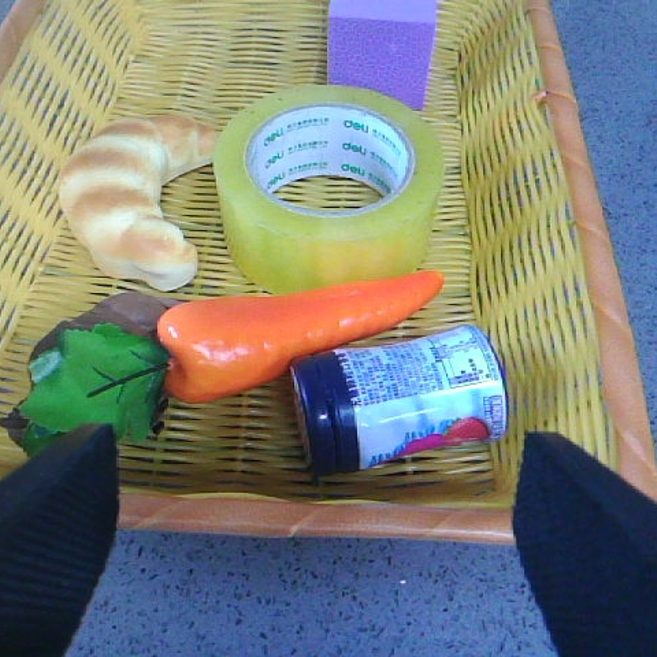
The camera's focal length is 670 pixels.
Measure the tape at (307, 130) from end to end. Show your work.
True size ≈ 10.7 cm
Edges: (219, 200), (442, 166)
Apparent size = √((442 - 219)² + (200 - 166)²) = 226 px
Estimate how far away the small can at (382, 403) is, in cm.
25.1
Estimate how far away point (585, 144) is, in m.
0.315
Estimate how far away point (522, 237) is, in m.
0.320
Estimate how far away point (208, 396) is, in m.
0.261
